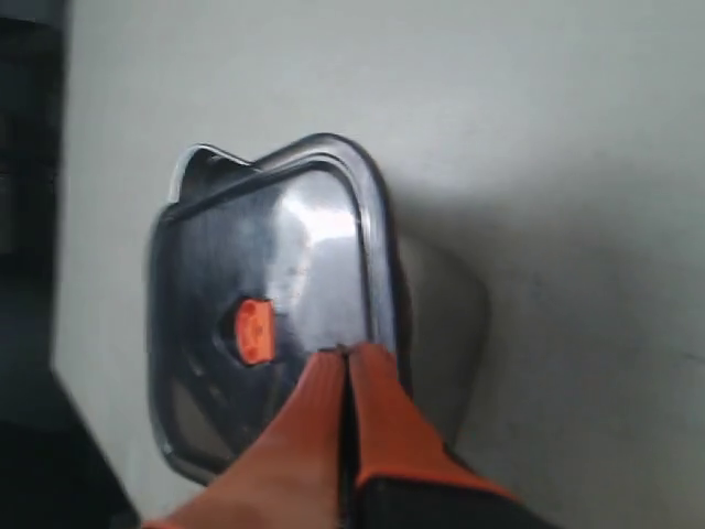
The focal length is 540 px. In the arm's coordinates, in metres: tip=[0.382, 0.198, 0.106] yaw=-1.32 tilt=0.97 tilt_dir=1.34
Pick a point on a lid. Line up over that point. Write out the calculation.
Lid: at (274, 310)
Where the gripper would land: (613, 343)
Offset right in the image ≈ -0.118 m
Offset up in the image ≈ 0.004 m
Image right, in the arm's axes = (cos(yaw), sin(yaw)) = (cos(-1.32), sin(-1.32)) = (0.248, -0.969)
Image up, in the arm's axes = (-sin(yaw), cos(yaw)) = (0.969, 0.248)
Move = offset right * image right + offset up * image up = -0.118 * (0.248, -0.969) + 0.004 * (0.969, 0.248) = (-0.025, 0.115) m
Target = tip + move = (0.382, 0.198) + (-0.025, 0.115) = (0.357, 0.313) m
Length of the move = sqrt((-0.025)^2 + 0.115^2) = 0.118 m
Lined up already (within 0.02 m)? 0.118 >= 0.02, so no
